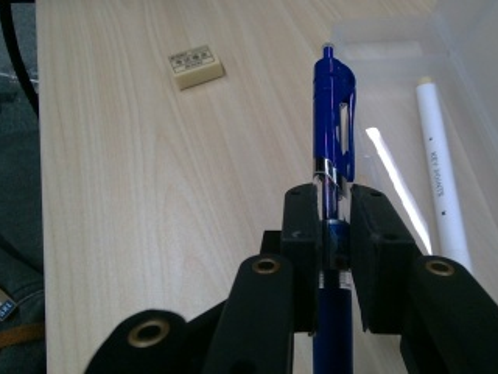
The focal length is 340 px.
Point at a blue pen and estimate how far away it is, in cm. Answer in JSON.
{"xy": [333, 98], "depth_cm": 10.4}
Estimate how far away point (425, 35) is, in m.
0.261
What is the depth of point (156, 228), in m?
0.181
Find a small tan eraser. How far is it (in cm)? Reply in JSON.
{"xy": [196, 66], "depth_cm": 22.2}
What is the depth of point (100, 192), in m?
0.191
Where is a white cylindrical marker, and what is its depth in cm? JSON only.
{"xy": [439, 164], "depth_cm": 18.6}
